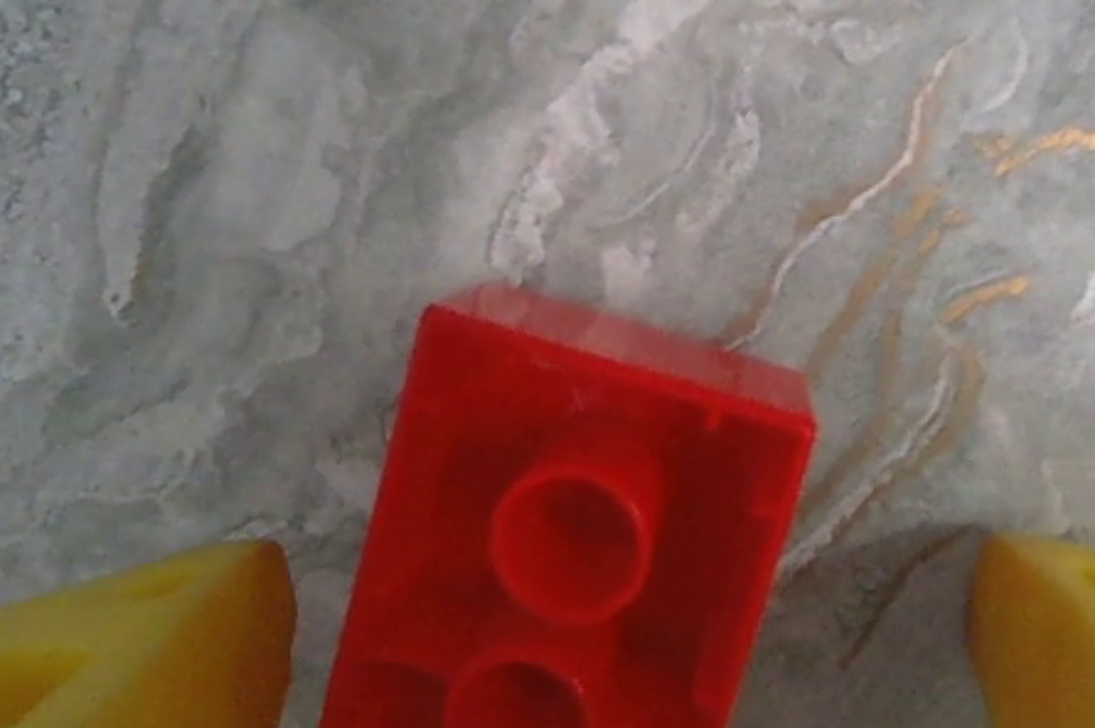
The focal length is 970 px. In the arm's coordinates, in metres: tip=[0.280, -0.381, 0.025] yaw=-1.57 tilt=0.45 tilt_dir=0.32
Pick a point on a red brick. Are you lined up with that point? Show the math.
Red brick: at (567, 598)
Where the gripper would land: (628, 593)
Gap right in the picture: about -0.002 m
Gap up in the picture: about 0.006 m
Picture right, in the arm's axes = (cos(yaw), sin(yaw)) = (cos(-1.57), sin(-1.57)) = (0.001, -1.000)
Picture up, in the arm's axes = (-sin(yaw), cos(yaw)) = (1.000, 0.001)
Move = gap right * picture right + gap up * picture up = -0.002 * (0.001, -1.000) + 0.006 * (1.000, 0.001) = (0.006, 0.002) m
New position = tip + move = (0.280, -0.381) + (0.006, 0.002) = (0.286, -0.379) m
Distance to move = sqrt(0.006^2 + 0.002^2) = 0.006 m
Lined up (within 0.02 m)? 0.006 < 0.02, so yes
